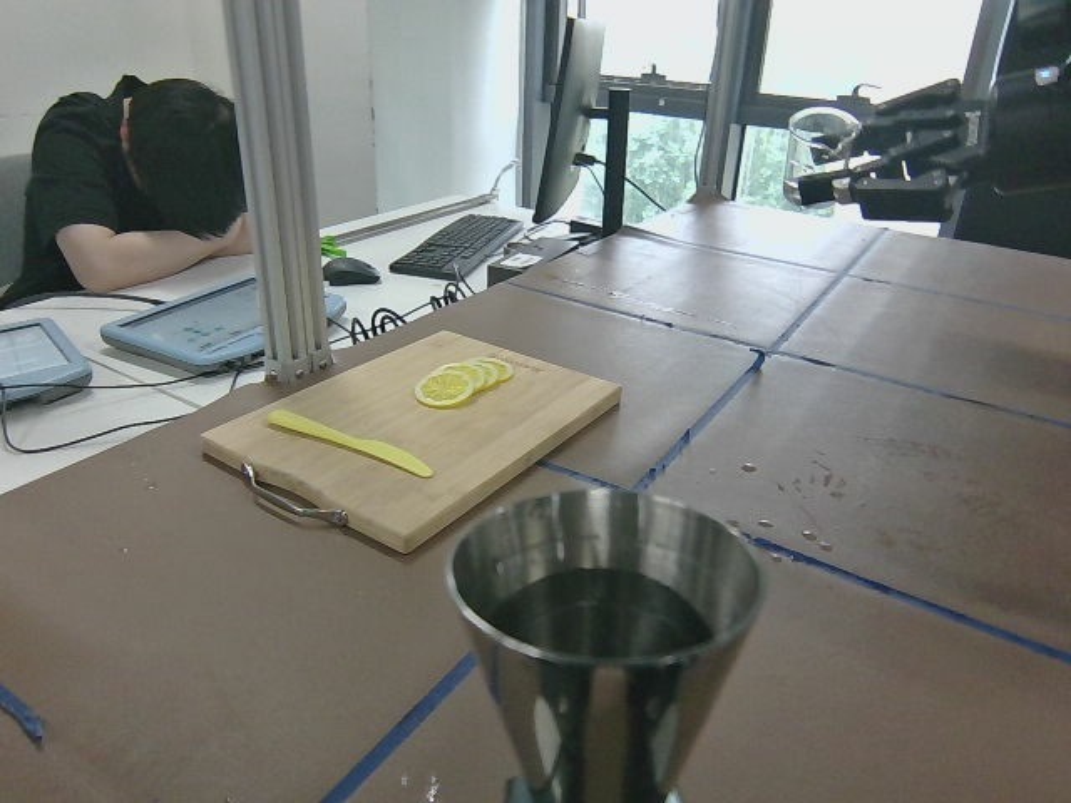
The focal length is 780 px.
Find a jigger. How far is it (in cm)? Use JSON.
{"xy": [608, 603], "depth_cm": 21.4}
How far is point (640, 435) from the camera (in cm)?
74.5
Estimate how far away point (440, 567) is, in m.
0.555
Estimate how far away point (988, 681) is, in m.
0.484
